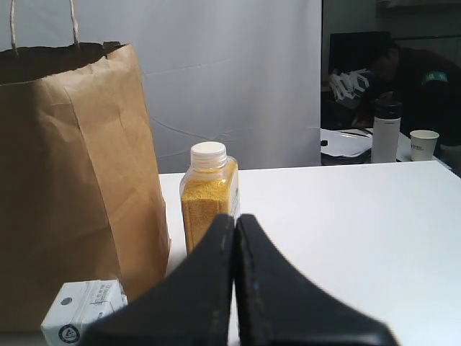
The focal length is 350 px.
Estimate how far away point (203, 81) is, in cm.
100.8
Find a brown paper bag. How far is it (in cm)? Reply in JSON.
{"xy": [82, 205], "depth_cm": 29.0}
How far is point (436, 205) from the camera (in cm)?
55.1
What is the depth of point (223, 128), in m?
1.046
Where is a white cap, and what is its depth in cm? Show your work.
Location: (209, 155)
Edges: (191, 155), (226, 155)
Apparent size = 226 - 191 = 35 px
True size ≈ 3.9 cm
Depth = focal length × true size / apparent size = 350 × 3.9 / 35 = 39.0 cm
